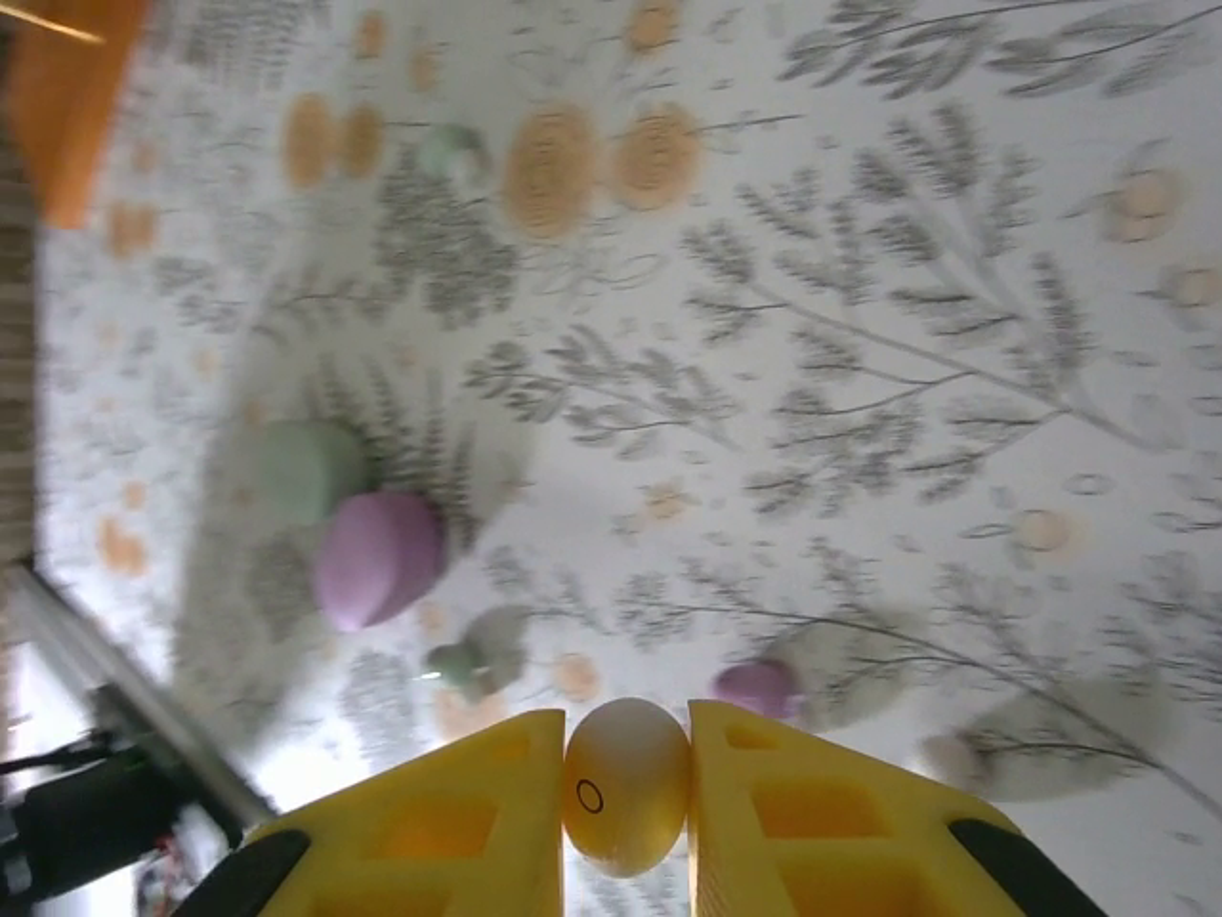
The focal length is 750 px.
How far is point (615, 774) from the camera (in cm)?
8.1
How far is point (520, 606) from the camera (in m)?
0.258
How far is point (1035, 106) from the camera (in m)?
0.154
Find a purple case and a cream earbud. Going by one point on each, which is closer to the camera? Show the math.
Purple case: pixel (377, 558), depth ≈ 26.3 cm
Cream earbud: pixel (625, 780), depth ≈ 8.1 cm
Comparison: 8.1 < 26.3
Closer to the camera: cream earbud
